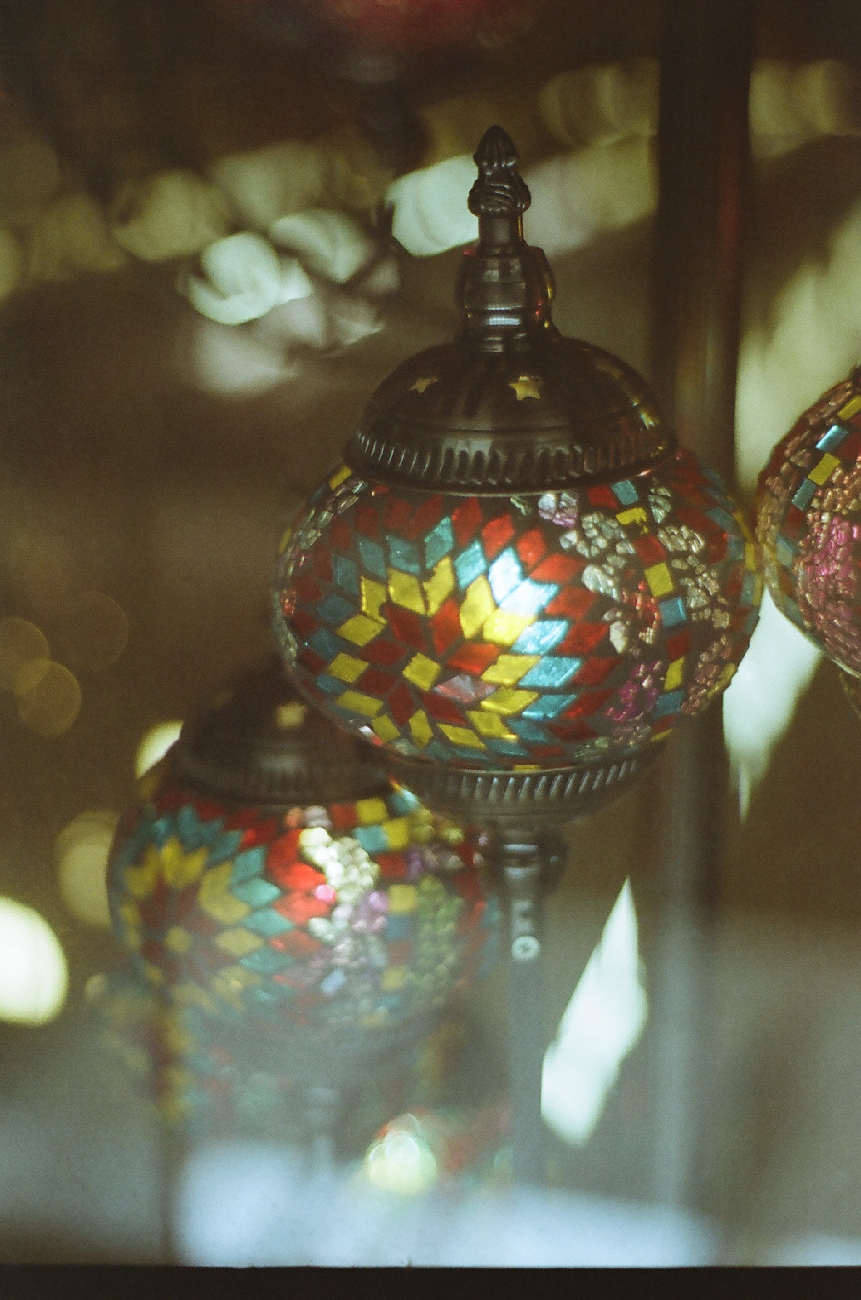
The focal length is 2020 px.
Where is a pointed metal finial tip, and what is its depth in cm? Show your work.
Pixel: (497, 177)
Opposite edges: (495, 126), (499, 215)
Apparent size = √((499 − 495)² + (215 − 126)²) = 89 px
True size ≈ 2.3 cm
Depth = focal length × true size ÷ apparent size = 2020 × 2.3 ÷ 89 = 52.2 cm
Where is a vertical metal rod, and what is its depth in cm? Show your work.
Pixel: (525, 992)
Opposite edges: (525, 836), (527, 1182)
Apparent size = √((527 − 525)² + (1182 − 836)²) = 346 px
True size ≈ 11.3 cm
Depth = focal length × true size ÷ apparent size = 2020 × 11.3 ÷ 346 = 66.0 cm
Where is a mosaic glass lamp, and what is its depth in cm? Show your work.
Pixel: (516, 572)
Opposite edges: (492, 128), (516, 1157)
Apparent size = √((516 − 492)² + (1157 − 128)²) = 1029 px
True size ≈ 26.7 cm
Depth = focal length × true size ÷ apparent size = 2020 × 26.7 ÷ 1029 = 52.4 cm
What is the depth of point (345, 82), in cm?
57.8
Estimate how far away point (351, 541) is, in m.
0.525
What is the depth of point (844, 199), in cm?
59.7
